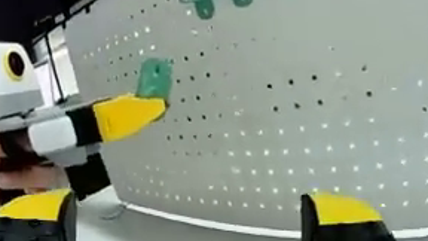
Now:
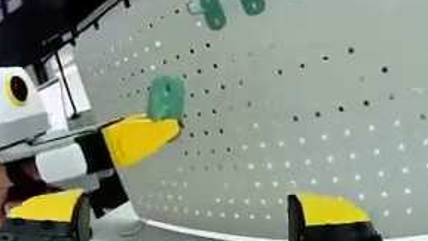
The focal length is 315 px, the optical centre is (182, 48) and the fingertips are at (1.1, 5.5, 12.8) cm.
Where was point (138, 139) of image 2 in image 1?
[126, 115]
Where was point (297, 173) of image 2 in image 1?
[275, 162]
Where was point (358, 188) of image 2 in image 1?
[334, 180]
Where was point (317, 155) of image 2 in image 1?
[294, 146]
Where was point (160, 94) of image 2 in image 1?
[149, 75]
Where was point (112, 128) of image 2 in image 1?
[102, 105]
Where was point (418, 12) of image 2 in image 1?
[401, 16]
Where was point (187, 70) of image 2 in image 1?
[175, 56]
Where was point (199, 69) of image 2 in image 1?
[186, 56]
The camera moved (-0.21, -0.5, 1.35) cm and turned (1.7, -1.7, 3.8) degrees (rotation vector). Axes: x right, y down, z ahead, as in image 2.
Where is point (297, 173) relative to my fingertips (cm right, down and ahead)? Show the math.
Match in image 1: (275, 162)
Lens distortion: too large to triangulate
Depth ≈ 31.3 cm
Right of the camera ≈ 12.8 cm
Down from the camera ≈ 13.8 cm
Offset = (right, down, depth) - fingertips = (12.8, 13.8, 31.3) - (1.1, 5.5, 12.8) = (11.7, 8.3, 18.5) cm
Between the fingers? no
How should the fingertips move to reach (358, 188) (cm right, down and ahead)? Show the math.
Match in image 1: (334, 180)
Lens distortion: too large to triangulate
Depth ≈ 26.6 cm
Right of the camera ≈ 18.3 cm
Down from the camera ≈ 14.5 cm
Offset = (right, down, depth) - fingertips = (18.3, 14.5, 26.6) - (1.1, 5.5, 12.8) = (17.2, 9.0, 13.8) cm
Between the fingers? no
